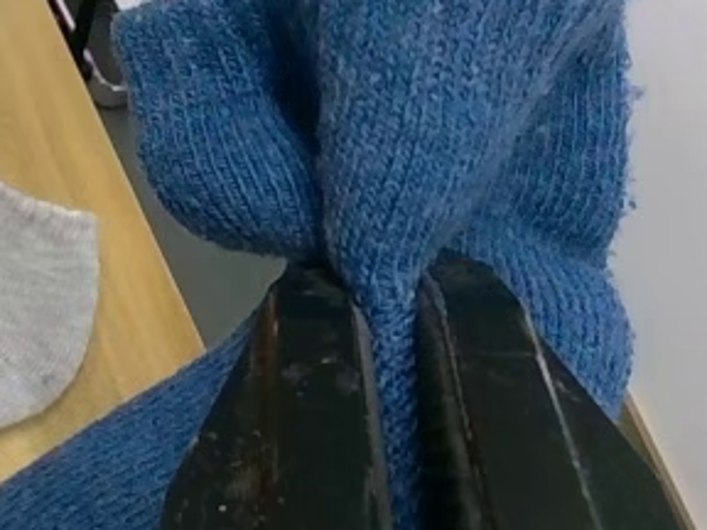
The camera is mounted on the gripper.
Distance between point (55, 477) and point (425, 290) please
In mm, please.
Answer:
48 mm
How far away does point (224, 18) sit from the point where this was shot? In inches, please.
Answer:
4.0 in
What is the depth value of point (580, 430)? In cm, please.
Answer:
7.2 cm
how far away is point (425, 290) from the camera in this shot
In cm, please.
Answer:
8.8 cm
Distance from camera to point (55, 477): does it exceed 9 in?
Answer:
No
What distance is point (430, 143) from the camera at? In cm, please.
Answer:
9.3 cm
